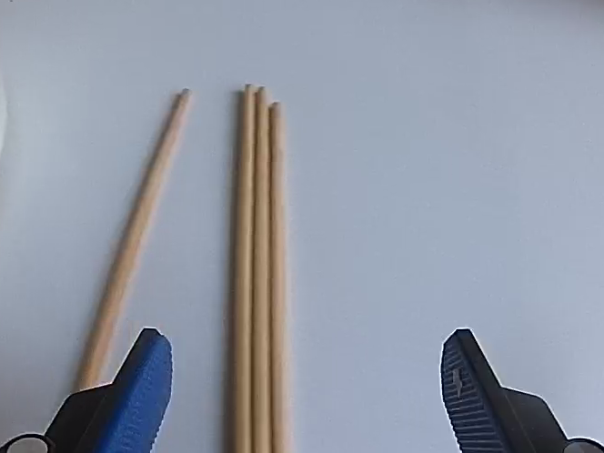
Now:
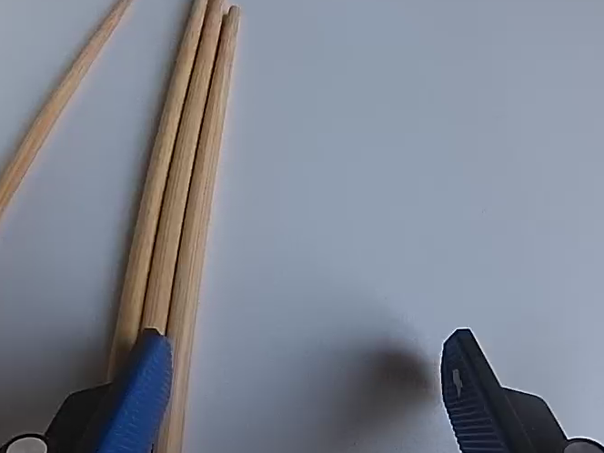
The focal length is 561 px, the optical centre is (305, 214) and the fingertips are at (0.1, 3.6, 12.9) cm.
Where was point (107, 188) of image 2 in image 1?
[205, 273]
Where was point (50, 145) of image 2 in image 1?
[150, 235]
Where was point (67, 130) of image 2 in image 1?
[161, 222]
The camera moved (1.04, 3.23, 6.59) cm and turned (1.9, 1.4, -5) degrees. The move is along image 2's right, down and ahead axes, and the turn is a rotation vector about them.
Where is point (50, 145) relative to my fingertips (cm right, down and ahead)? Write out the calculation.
Same point in image 1: (150, 235)
Lens distortion: significant, but it mostly cancels in the depth
Without the rotation = (150, 235) rotated by (-1.9, -1.4, 5) degrees = (133, 240)
Shift in y = 240 - 145 = 95 px
Pixels from centre = 240 - 214 = 26 px
Depth = (focal length × move down - pixels from centre × move ahead) / shift = (561 × 3.23 - 26 × 6.59) / 95 = (1812.03 - 171.34) / 95 = 1640.69 / 95 = 17.3 cm
Right of the camera ≈ -8.5 cm
Down from the camera ≈ -2.3 cm
From the fingertips = (right, down, depth) - fingertips = (-8.5, -2.3, 17.3) - (0.1, 3.6, 12.9) = (-8.6, -5.9, 4.4) cm
Between the fingers? no
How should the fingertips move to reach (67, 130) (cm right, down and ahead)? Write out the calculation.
Same point in image 1: (161, 222)
Lens distortion: significant, but it mostly cancels in the depth
Without the rotation = (161, 222) rotated by (-1.9, -1.4, 5) degrees = (145, 227)
Shift in y = 227 - 130 = 97 px
Pixels from centre = 227 - 214 = 13 px
Depth = (focal length × move down - pixels from centre × move ahead) / shift = (561 × 3.23 - 13 × 6.59) / 97 = (1812.03 - 85.67) / 97 = 1726.36 / 97 = 17.8 cm
Right of the camera ≈ -8.1 cm
Down from the camera ≈ -2.8 cm
From the fingertips = (right, down, depth) - fingertips = (-8.1, -2.8, 17.8) - (0.1, 3.6, 12.9) = (-8.2, -6.4, 4.9) cm
Between the fingers? no
